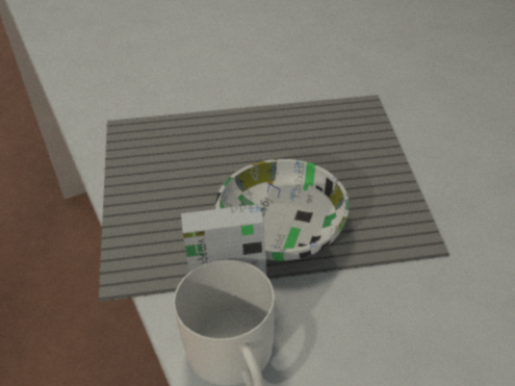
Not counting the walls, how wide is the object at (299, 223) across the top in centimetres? about 15.2 cm
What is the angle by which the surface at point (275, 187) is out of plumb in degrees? about 48 degrees
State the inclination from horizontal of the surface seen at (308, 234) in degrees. about 1 degree
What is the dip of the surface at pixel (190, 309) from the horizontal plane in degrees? about 88 degrees
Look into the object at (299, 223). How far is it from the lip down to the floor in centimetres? about 4.4 cm
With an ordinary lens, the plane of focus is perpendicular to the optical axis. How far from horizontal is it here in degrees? about 47 degrees
